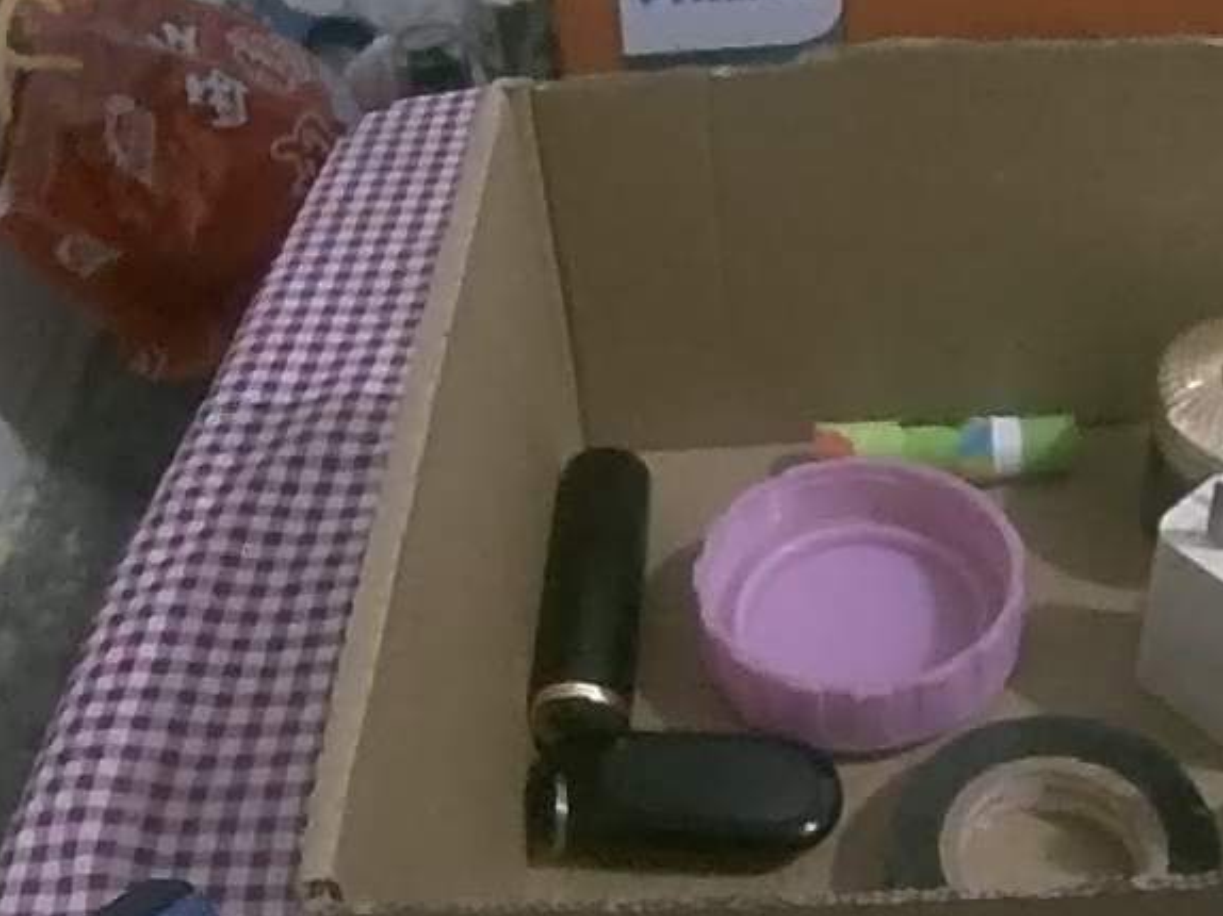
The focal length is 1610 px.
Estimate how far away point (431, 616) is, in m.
0.254
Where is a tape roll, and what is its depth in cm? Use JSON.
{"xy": [1053, 833], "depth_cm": 30.7}
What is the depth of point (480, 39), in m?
1.349
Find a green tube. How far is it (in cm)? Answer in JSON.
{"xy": [947, 444], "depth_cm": 37.8}
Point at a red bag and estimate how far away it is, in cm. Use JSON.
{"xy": [126, 152], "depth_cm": 92.2}
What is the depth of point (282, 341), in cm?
45.8
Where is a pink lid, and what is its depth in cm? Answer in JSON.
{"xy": [861, 610], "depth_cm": 35.0}
